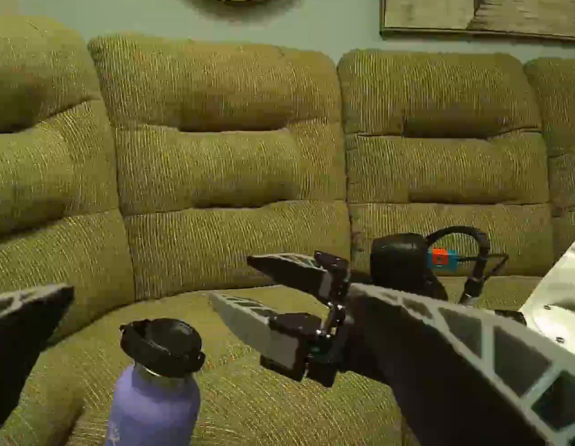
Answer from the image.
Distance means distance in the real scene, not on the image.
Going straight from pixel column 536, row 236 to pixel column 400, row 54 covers 2.2 ft.
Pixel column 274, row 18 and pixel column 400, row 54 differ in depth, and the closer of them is pixel column 400, row 54.
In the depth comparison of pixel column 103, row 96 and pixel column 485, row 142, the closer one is pixel column 103, row 96.
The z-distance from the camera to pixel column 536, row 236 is 4.2 ft.
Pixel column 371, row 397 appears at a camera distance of 2.3 ft.
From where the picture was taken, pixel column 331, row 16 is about 5.3 ft away.
